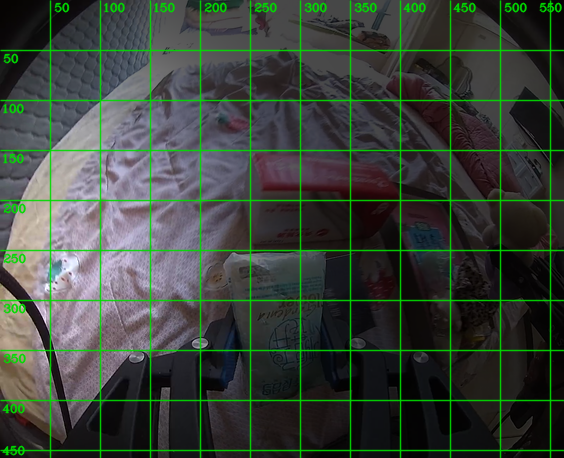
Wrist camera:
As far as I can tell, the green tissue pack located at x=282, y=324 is 0.09 m from the camera.
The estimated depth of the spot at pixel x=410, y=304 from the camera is 0.24 m.
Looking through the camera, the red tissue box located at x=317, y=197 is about 0.21 m away.
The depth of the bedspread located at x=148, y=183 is 0.25 m.
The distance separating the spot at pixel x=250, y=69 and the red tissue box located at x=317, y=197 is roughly 0.49 m.
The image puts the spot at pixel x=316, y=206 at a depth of 0.21 m.
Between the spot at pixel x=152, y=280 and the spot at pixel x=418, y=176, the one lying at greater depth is the spot at pixel x=418, y=176.
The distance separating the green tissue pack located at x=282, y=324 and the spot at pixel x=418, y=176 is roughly 0.45 m.
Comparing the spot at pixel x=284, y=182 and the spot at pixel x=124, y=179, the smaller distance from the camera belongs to the spot at pixel x=284, y=182.
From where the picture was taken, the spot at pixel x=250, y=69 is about 0.43 m away.
